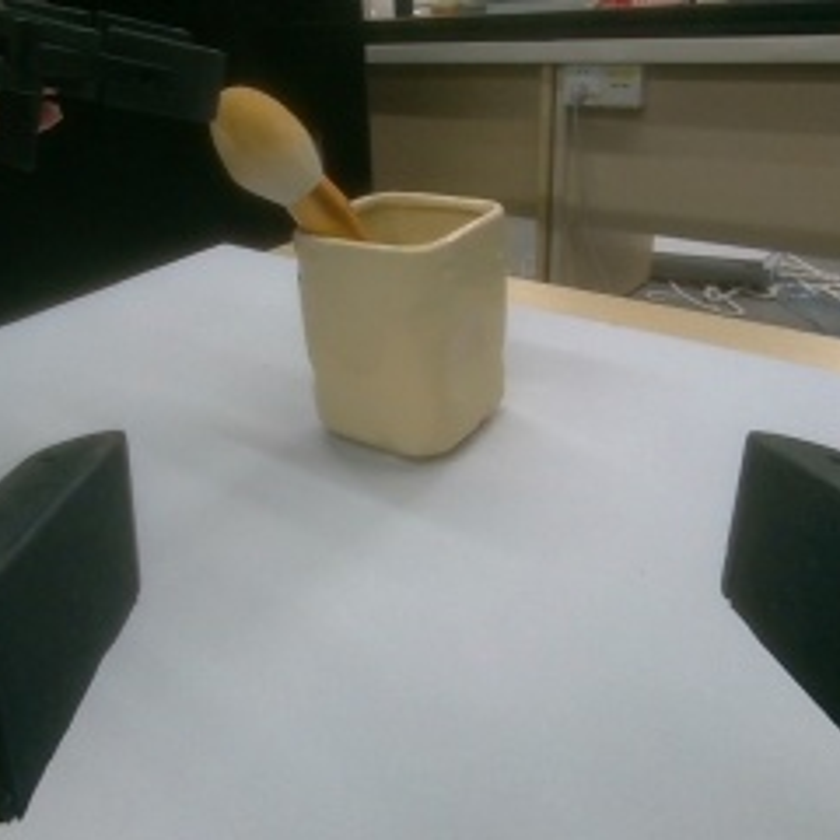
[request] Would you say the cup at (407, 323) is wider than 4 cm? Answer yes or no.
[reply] Yes
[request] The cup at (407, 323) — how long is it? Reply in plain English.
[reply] 13.6 cm or so.
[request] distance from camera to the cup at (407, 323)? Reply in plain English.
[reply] About 32.9 cm.
